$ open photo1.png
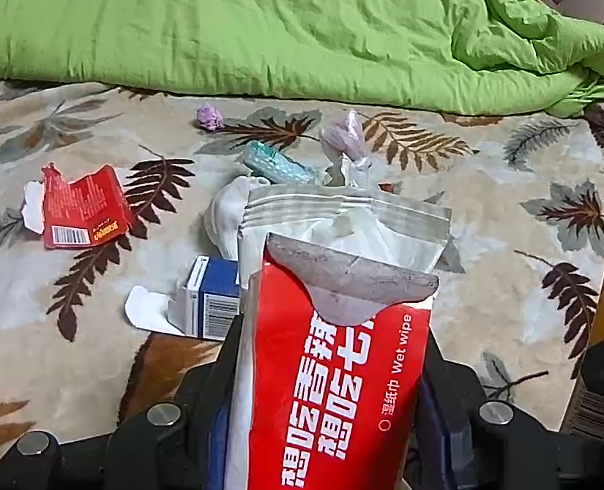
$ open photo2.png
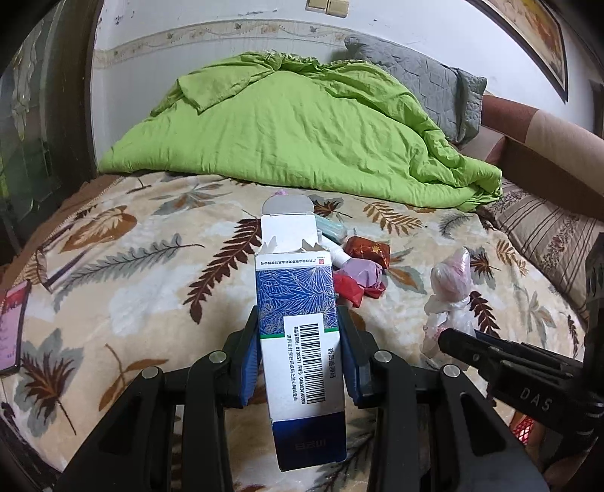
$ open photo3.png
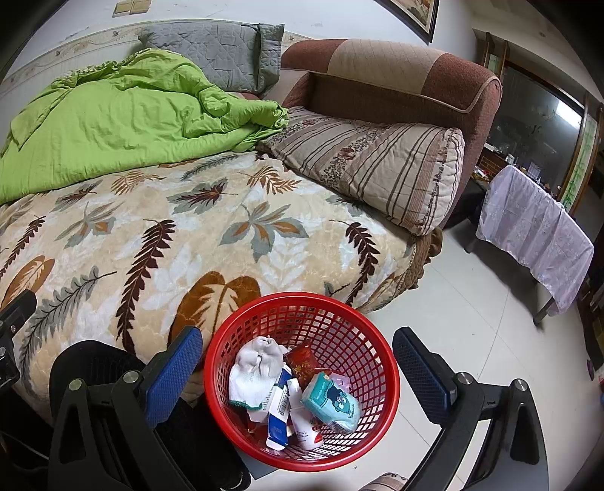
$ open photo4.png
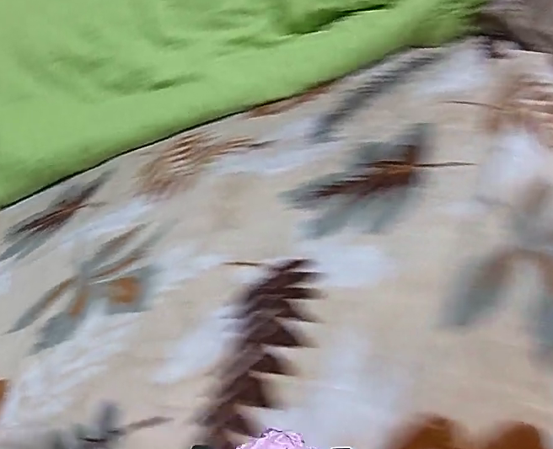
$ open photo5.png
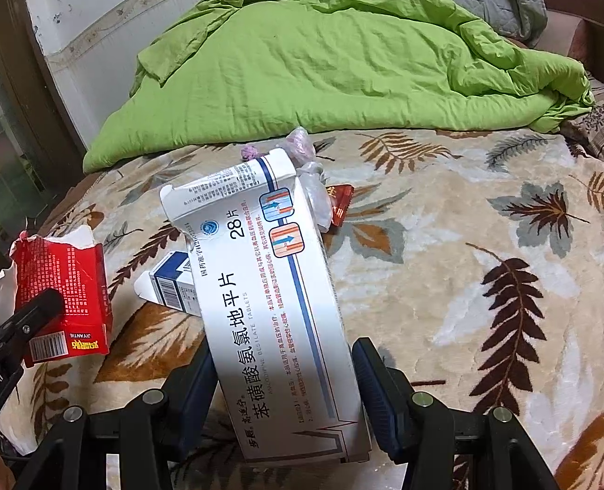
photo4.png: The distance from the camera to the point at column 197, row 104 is sixty-three centimetres.
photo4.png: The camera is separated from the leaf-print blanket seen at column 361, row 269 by thirty-three centimetres.
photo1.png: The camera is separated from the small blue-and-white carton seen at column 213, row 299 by twenty-six centimetres.
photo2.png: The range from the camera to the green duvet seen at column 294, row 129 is fifty-five centimetres.
